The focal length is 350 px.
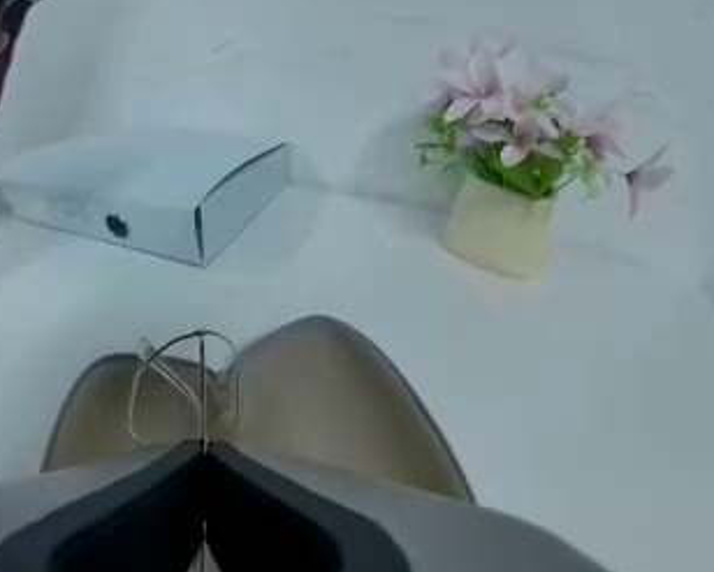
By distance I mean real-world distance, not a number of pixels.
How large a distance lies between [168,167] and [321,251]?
0.566ft

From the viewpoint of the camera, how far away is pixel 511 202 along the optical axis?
32.9 cm

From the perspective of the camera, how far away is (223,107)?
0.421 meters

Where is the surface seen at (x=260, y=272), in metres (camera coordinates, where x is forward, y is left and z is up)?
(0.292, 0.080, 0.012)

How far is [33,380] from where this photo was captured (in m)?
0.148

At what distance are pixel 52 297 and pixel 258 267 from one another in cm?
17.9

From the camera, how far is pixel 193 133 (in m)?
0.429

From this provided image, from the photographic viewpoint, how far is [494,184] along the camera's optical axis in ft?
1.092

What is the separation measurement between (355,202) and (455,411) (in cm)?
29.1

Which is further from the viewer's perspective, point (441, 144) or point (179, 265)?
point (441, 144)

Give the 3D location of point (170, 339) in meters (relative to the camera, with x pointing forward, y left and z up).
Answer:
(0.209, 0.121, -0.037)

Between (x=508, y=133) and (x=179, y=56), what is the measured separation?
411 mm

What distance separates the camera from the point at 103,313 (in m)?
0.208

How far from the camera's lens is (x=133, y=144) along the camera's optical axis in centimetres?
35.8

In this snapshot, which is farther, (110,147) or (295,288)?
(110,147)

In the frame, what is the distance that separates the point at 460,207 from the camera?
37.2 centimetres

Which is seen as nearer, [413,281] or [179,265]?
[179,265]
